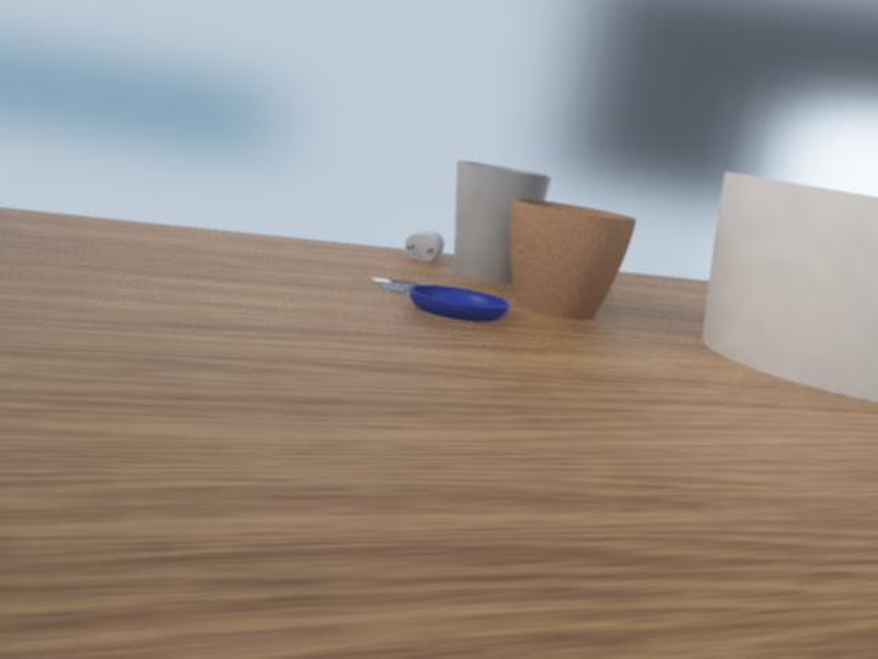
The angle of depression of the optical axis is 11 deg.
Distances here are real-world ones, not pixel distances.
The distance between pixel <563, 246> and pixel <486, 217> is 15.0 cm.
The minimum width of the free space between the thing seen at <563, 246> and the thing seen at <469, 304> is 3.7 cm.
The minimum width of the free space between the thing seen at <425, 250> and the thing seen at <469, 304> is 18.9 cm.
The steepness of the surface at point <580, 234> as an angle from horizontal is 84 deg.
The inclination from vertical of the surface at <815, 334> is 5 deg.
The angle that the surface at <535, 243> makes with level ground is 80 deg.
